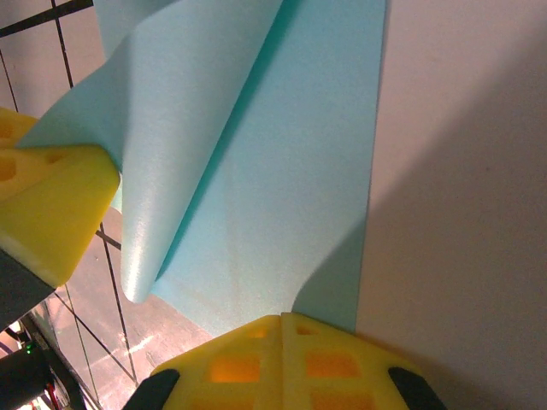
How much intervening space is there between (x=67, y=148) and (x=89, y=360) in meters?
0.256

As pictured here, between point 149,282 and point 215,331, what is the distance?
3.5cm

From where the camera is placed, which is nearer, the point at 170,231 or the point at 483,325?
the point at 483,325

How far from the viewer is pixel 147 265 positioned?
0.406ft

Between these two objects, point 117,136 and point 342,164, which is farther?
point 117,136

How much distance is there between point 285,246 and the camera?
8.5cm

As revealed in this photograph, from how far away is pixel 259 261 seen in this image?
94 mm

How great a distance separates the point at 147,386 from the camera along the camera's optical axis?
60mm

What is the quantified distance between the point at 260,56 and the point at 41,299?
91mm

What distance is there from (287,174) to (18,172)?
6.8 cm

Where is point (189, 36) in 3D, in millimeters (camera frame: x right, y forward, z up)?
(-16, 62, 32)

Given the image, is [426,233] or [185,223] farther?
[185,223]

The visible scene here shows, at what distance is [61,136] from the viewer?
9.5 centimetres

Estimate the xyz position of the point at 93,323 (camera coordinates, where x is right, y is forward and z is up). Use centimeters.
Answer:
(-12.7, 23.7, -8.1)

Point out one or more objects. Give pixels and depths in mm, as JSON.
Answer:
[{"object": "counter", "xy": [461, 171], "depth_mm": 53}]

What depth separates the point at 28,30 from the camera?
0.160 m

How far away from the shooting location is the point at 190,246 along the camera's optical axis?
0.383 feet

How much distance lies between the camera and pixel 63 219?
9.1cm
